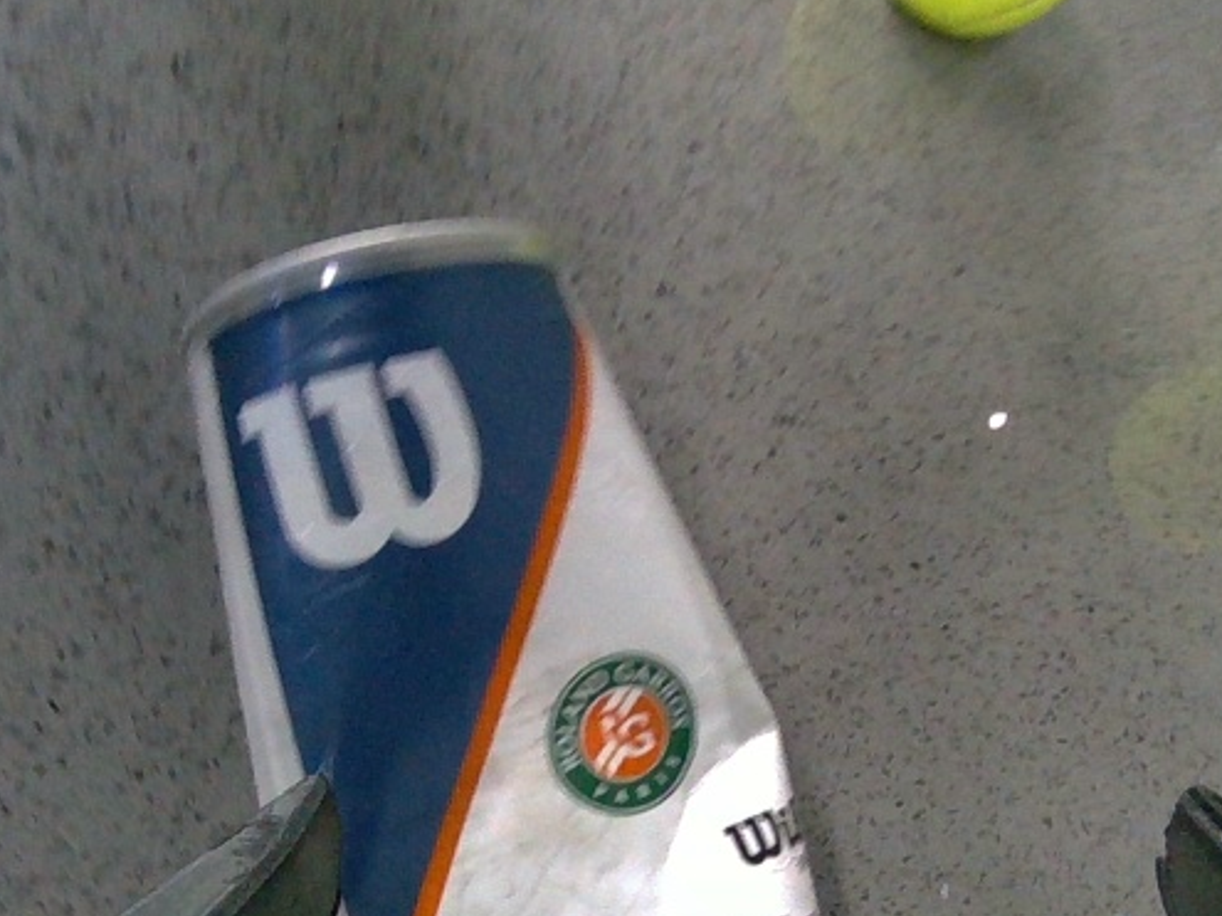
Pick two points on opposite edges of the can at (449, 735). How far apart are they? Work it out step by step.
Real span ≈ 8.7 cm
Edge pixels: (254, 777), (749, 671)
Span in the image = sqrt((749 - 254)^2 + (777 - 671)^2) = 506 px
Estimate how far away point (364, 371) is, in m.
0.149
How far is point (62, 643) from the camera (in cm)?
19.0
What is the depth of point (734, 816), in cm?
17.2
